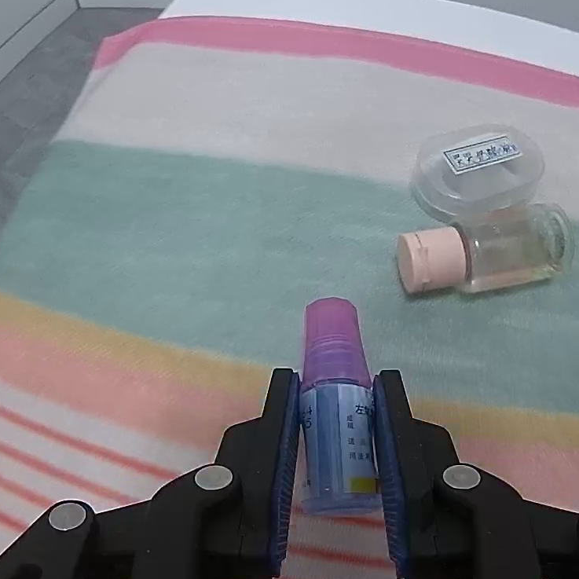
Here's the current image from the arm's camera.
<question>Sweeping the small purple-capped bottle at (335, 383) farther from the pink cap at (432, 259): fingers go on which side of the small purple-capped bottle at (335, 383), left or right, in the camera view?</question>
<answer>right</answer>
<question>To nest the small purple-capped bottle at (335, 383) onto the pink cap at (432, 259), which horizontal direction must the small purple-capped bottle at (335, 383) move as the camera sees it: right or left?</question>
<answer>right</answer>
<question>After applying np.flipud to the image, which would appear higher, the pink cap at (432, 259) or the small purple-capped bottle at (335, 383)?</question>
<answer>the small purple-capped bottle</answer>
